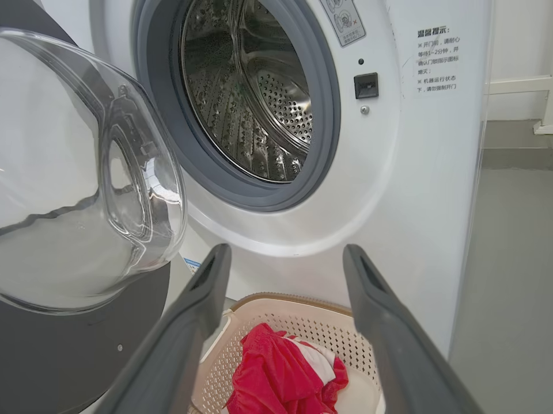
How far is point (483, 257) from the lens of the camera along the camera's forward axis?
22.94 inches

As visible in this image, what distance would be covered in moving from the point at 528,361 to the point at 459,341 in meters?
0.091

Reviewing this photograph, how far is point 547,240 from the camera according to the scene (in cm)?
57.5

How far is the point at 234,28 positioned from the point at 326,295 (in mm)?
522

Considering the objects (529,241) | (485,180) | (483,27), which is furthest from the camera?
(485,180)

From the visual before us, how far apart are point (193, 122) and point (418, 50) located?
358 mm

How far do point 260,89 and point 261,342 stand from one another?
487 mm

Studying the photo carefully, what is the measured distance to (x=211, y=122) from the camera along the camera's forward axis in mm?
505

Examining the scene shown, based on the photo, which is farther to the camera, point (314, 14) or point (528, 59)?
point (528, 59)

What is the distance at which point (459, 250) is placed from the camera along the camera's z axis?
10.79 inches

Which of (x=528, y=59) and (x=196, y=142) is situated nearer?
(x=196, y=142)

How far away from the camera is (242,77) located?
60.1 cm

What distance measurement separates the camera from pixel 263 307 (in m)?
0.501

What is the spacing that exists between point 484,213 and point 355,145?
0.602 m

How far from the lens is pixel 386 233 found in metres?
0.310

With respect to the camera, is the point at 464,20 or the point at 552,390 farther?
the point at 552,390

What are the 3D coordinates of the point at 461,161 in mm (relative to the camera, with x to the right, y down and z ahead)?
(150, -37, 226)

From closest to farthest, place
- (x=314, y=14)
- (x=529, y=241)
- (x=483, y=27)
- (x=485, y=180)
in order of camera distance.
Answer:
(x=483, y=27) → (x=314, y=14) → (x=529, y=241) → (x=485, y=180)

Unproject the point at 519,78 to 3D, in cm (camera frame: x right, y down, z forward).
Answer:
(69.1, -36.6, 77.4)

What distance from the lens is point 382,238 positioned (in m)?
0.318

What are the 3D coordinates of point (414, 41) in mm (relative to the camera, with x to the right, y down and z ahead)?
(98, -118, 198)

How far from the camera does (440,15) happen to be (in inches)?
7.16

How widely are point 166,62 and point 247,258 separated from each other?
33.8cm
